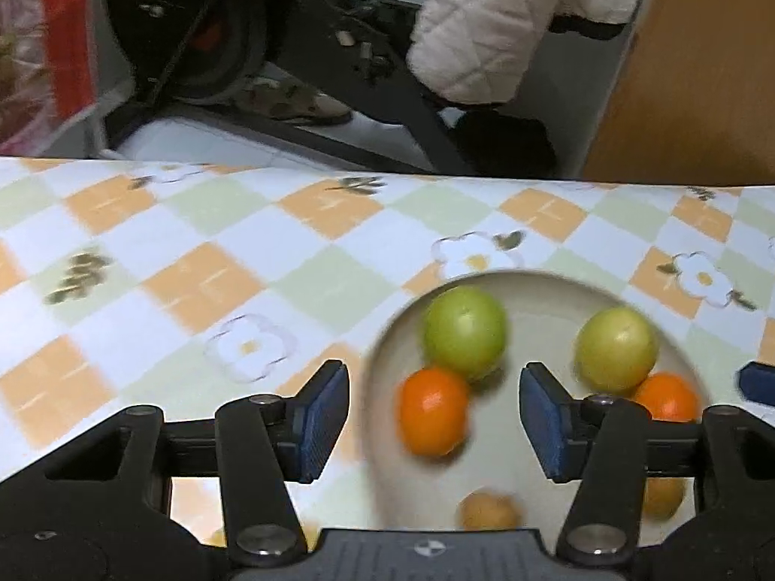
Prompt: What distance is the exercise bike from the camera at?
Response: About 993 mm

Prompt: For a two-finger grasp, how wide is the orange near (433, 398)?
Response: About 32 mm

Prompt: I need the actual distance from the orange near (433, 398) to the exercise bike near (199, 8), not the on-screen one.
Response: About 1033 mm

